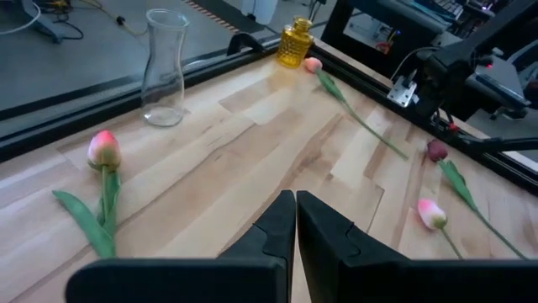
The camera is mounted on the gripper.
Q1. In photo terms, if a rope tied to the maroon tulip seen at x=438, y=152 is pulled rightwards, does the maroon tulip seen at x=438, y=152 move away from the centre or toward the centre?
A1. Away from the centre

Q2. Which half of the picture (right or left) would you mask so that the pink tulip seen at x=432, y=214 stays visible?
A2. Left

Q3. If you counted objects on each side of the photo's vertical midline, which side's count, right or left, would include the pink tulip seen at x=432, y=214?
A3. Right

